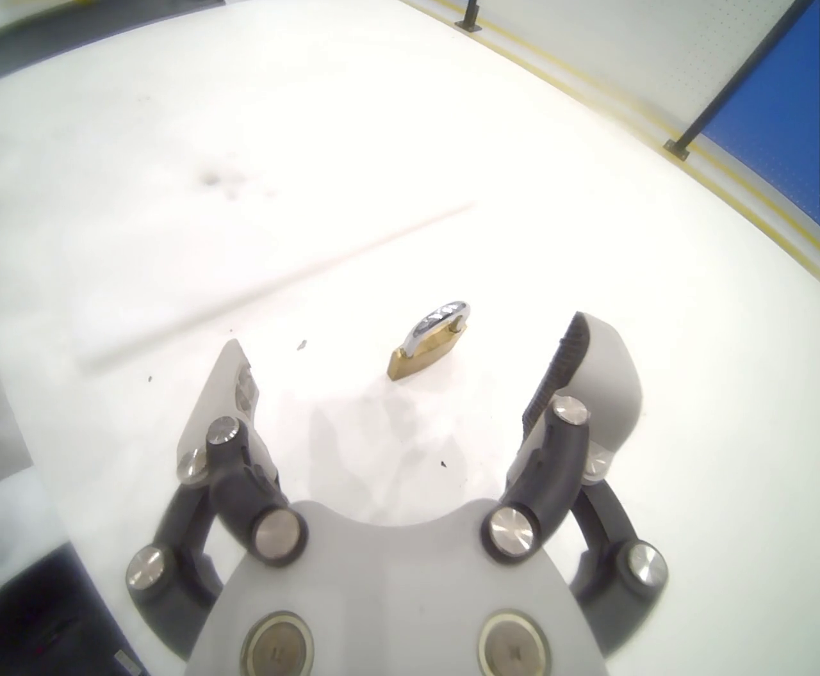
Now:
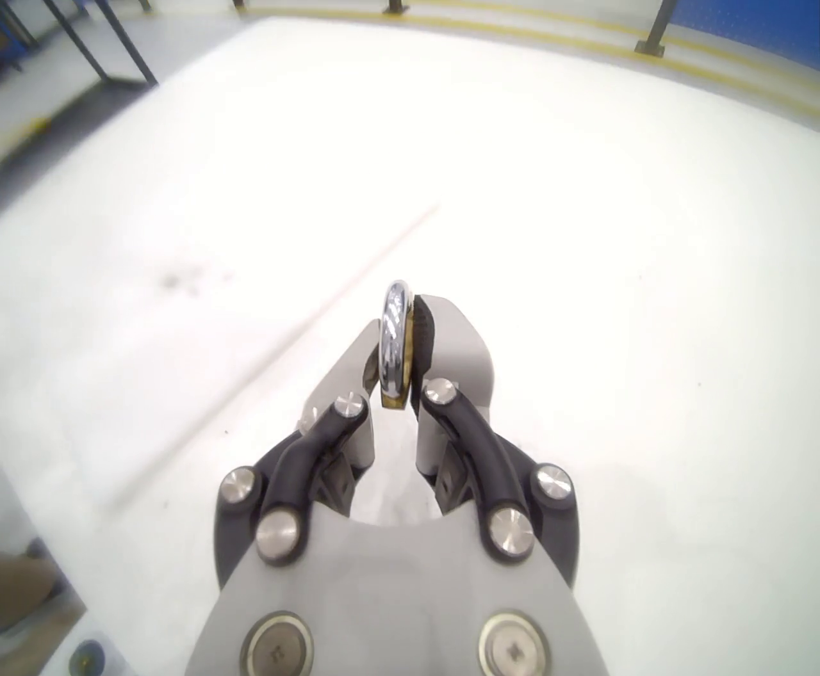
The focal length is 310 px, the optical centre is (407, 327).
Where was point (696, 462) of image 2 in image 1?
[622, 474]
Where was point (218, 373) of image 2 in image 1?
[237, 277]
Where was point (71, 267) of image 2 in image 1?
[106, 133]
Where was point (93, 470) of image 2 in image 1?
[81, 326]
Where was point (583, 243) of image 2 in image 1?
[583, 278]
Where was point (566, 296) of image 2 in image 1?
[558, 315]
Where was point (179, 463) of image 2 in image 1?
[176, 344]
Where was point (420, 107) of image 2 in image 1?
[481, 118]
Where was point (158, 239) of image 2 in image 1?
[205, 138]
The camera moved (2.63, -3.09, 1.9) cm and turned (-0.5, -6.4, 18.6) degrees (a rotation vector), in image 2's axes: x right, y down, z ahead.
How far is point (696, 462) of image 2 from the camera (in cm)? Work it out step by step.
In image 1: (622, 474)
Lens distortion: too large to triangulate
Depth ≈ 15.2 cm
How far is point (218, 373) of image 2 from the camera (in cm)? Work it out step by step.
In image 1: (237, 277)
Lens distortion: small
Without the rotation = (237, 277) rotated by (0.5, 6.4, -18.6) degrees = (272, 326)
Shift in x = 272 − 218 = 54 px
Pixels from centre = 272 − 407 = -135 px
Depth = (focal length × move right − pixels from centre × move ahead) / shift = (310 × 2.63 − (-135) × 1.9) / 54 = (815.3 − (-256.5)) / 54 = 1071.8 / 54 = 19.8 cm
